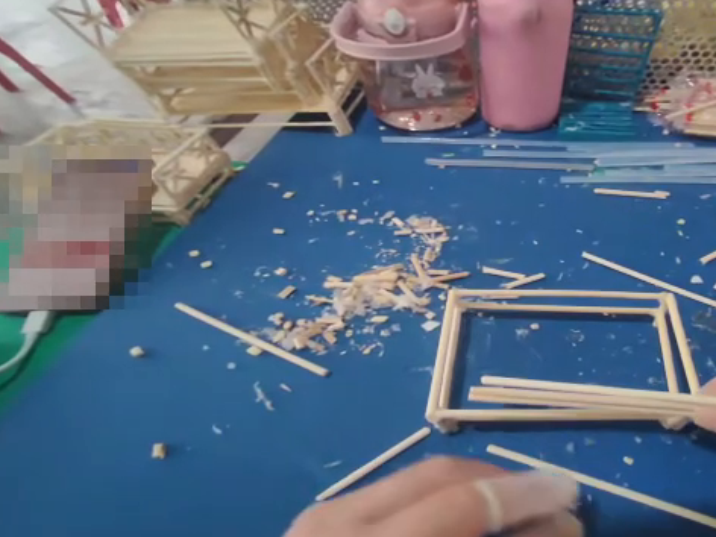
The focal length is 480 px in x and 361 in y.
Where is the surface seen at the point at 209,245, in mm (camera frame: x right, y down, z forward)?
(-104, -25, 413)

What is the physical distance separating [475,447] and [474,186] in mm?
263

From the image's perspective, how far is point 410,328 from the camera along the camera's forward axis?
0.312 metres

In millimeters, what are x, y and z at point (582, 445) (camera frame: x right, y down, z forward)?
(116, 123, 234)

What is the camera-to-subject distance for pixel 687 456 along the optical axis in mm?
214

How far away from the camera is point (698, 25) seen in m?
0.414

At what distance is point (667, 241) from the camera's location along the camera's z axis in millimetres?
308

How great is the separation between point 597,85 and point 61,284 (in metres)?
0.511

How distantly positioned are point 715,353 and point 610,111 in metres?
0.333

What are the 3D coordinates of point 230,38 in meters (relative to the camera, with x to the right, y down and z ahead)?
(-0.110, -0.279, 0.472)

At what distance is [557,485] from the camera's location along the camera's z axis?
0.153 meters

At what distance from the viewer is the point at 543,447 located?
0.239m

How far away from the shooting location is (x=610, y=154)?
389 millimetres

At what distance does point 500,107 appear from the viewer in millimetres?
423

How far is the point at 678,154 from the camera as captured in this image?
370 millimetres

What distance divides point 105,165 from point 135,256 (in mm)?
172
